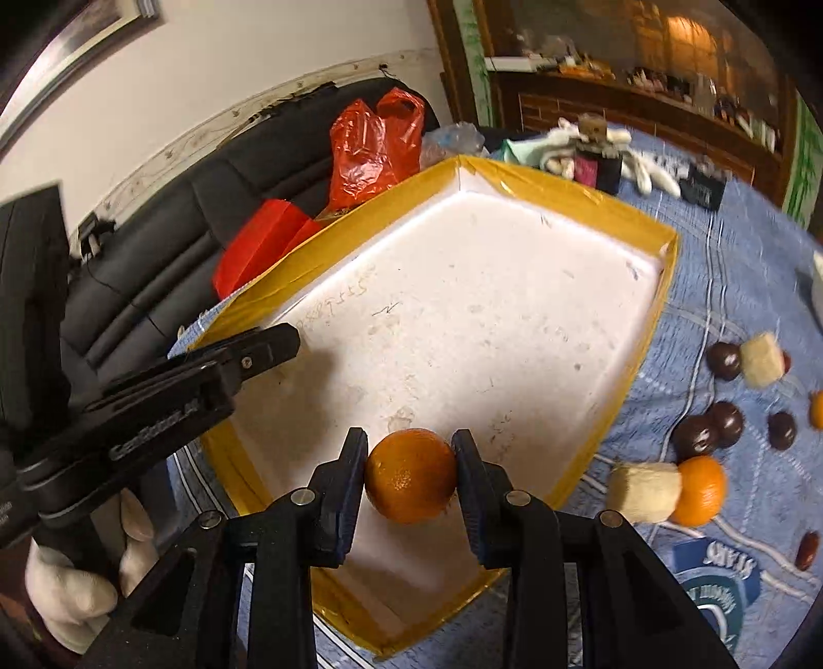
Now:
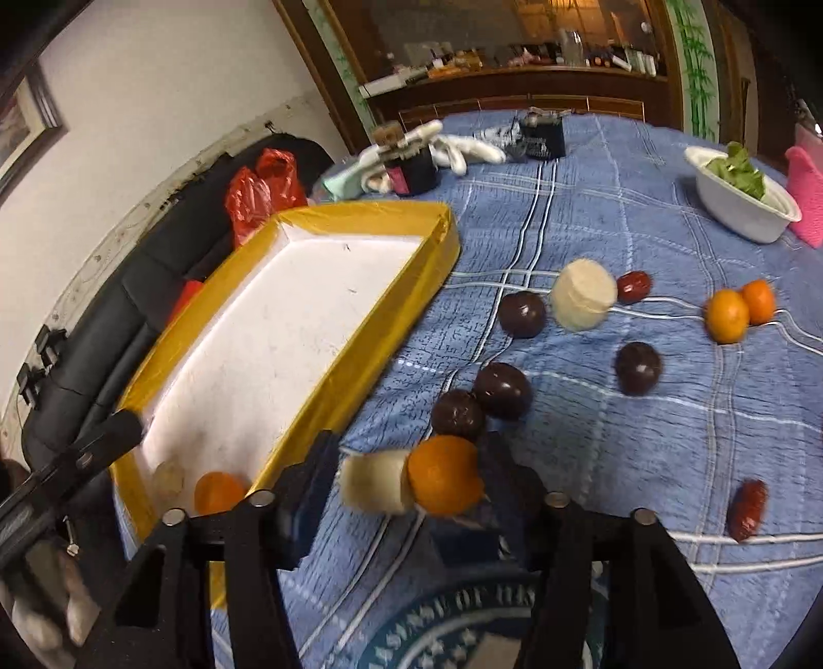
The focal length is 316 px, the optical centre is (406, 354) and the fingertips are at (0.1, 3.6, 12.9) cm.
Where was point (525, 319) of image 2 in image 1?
[731, 367]
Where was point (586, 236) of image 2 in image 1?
[751, 303]
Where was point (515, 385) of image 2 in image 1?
[737, 424]
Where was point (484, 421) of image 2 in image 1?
[711, 448]
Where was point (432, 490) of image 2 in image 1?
[702, 506]
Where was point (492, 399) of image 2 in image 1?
[725, 430]
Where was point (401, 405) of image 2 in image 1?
[652, 418]
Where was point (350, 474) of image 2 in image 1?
[632, 481]
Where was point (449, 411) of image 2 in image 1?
[702, 434]
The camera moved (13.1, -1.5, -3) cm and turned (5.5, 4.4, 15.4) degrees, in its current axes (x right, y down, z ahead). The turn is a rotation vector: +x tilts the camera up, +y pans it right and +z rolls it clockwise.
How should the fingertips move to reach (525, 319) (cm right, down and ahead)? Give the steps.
In image 1: (731, 367)
Lens distortion: too large to triangulate
Depth: about 16.7 cm
Right of the camera: about 6.7 cm
Down from the camera: about -2.0 cm
Offset = (right, down, depth) - fingertips = (6.7, -2.0, 16.7) - (0.1, 3.6, 12.9) = (6.6, -5.6, 3.8) cm
If I closed now, would that point be between the fingertips? no
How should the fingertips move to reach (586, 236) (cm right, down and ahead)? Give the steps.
In image 1: (751, 303)
Lens distortion: too large to triangulate
Depth: about 20.5 cm
Right of the camera: about 14.1 cm
Down from the camera: about -9.3 cm
Offset = (right, down, depth) - fingertips = (14.1, -9.3, 20.5) - (0.1, 3.6, 12.9) = (14.0, -12.9, 7.6) cm
If I closed now, would that point be between the fingertips? no
